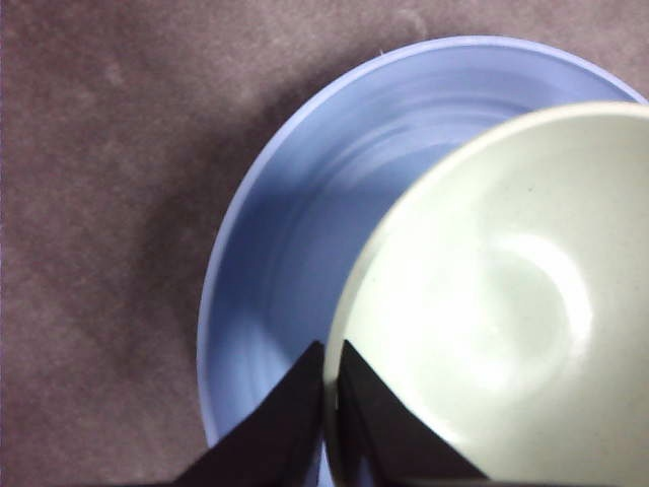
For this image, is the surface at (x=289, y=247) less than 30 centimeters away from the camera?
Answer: Yep.
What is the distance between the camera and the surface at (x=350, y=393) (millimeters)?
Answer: It's roughly 93 millimeters from the lens.
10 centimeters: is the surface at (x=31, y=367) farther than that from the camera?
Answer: Yep.
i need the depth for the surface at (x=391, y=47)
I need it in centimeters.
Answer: Looks like 17.6 centimeters.
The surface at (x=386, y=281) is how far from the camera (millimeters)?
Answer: 144 millimeters, roughly.
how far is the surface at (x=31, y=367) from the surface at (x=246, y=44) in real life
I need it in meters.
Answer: ~0.128 meters
